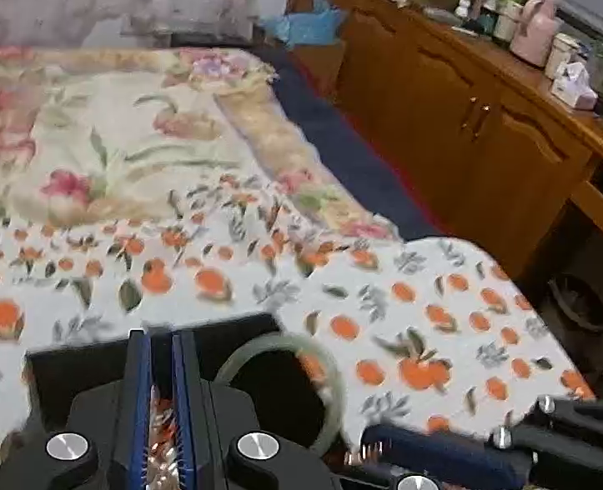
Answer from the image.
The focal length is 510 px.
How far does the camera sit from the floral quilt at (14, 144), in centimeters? 83.2
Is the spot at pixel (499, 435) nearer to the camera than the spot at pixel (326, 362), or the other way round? spot at pixel (499, 435)
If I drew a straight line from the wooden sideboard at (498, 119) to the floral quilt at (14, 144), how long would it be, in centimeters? 129.5
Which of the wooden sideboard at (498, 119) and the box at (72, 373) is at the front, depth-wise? box
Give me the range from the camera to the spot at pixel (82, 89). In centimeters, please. 105.5
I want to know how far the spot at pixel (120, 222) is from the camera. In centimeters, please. 74.5
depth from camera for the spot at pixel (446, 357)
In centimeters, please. 37.2
